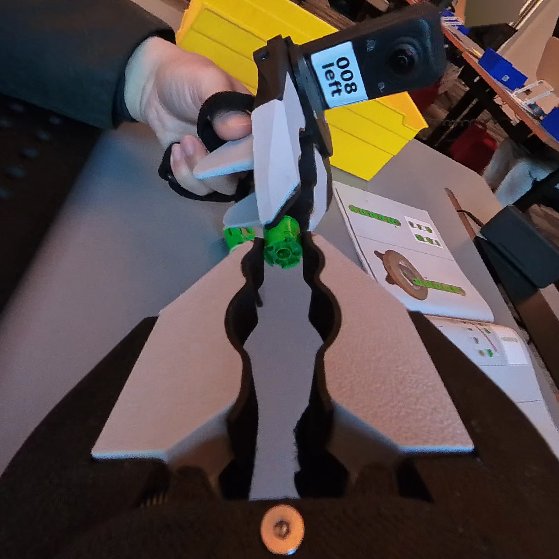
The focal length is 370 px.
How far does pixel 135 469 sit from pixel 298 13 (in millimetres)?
612

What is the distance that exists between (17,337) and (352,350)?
0.190 m

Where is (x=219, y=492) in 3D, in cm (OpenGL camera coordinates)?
(-3.1, -11.1, -19.5)

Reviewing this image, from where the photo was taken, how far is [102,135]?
0.321 m

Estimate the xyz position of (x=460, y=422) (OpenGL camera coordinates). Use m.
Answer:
(0.034, -0.026, -0.068)

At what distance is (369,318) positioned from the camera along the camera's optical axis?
9.3 centimetres

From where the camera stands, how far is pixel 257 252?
0.124 m

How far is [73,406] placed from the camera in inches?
2.89

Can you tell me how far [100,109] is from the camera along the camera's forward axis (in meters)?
0.272

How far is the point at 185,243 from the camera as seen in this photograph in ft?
0.948

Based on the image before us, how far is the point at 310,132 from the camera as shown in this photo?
0.229m

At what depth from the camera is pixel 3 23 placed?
241 mm

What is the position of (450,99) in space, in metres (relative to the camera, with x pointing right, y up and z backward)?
(2.176, 2.283, -4.574)

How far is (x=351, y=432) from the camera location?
0.068 metres
